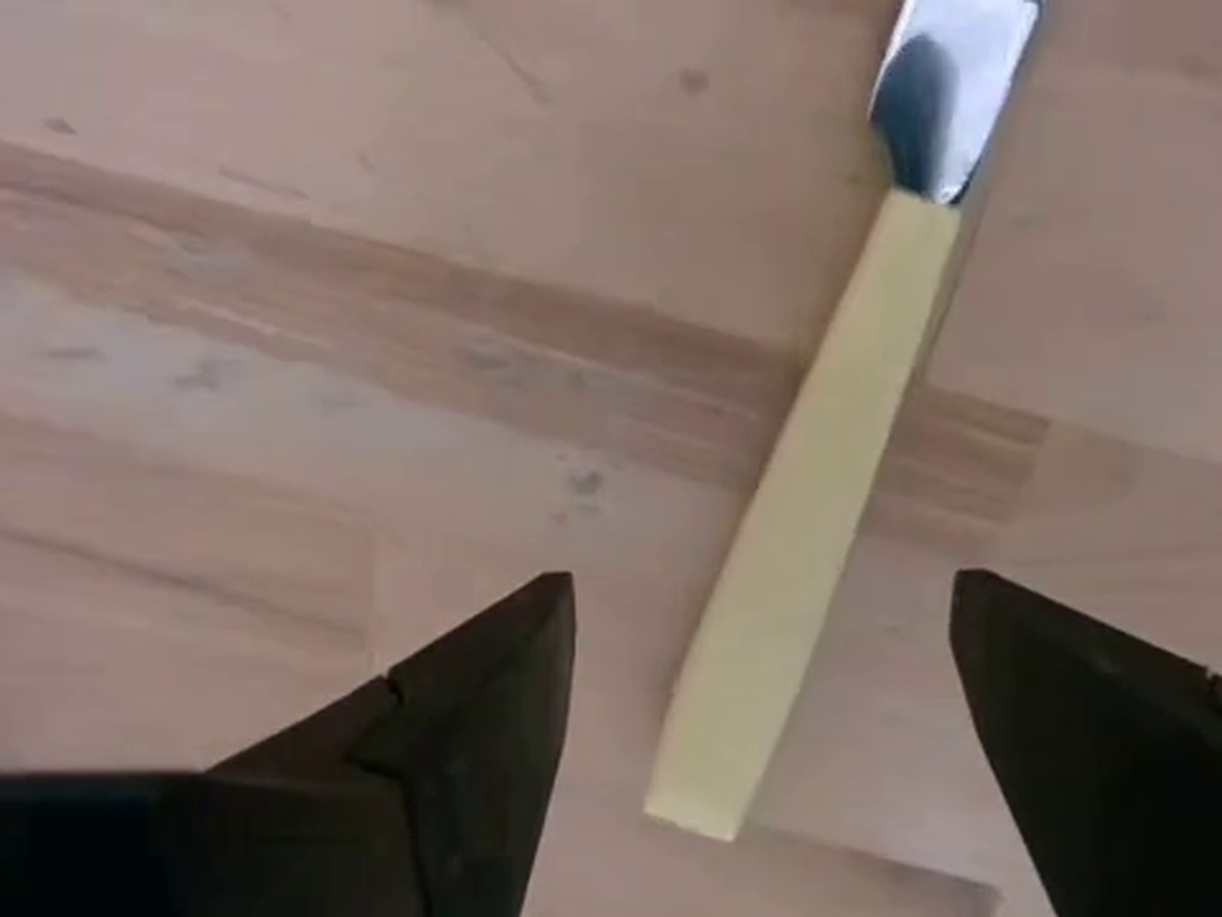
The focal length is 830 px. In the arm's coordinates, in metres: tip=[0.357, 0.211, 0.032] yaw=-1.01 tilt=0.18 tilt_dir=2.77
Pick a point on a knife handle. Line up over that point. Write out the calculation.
Knife handle: pixel (754, 645)
Where the gripper would land: (773, 492)
Gap right in the image ~ -0.001 m
Gap up in the image ~ -0.029 m
Image right, in the arm's axes = (cos(yaw), sin(yaw)) = (cos(-1.01), sin(-1.01)) = (0.532, -0.847)
Image up, in the arm's axes = (-sin(yaw), cos(yaw)) = (0.847, 0.532)
Move = gap right * image right + gap up * image up = -0.001 * (0.532, -0.847) + (-0.029) * (0.847, 0.532) = (-0.025, -0.015) m
Target = tip + move = (0.357, 0.211) + (-0.025, -0.015) = (0.332, 0.196) m
Length of the move = sqrt((-0.025)**2 + (-0.015)**2) = 0.029 m
Lined up before the move (within 0.02 m)? 0.029 >= 0.02, so no
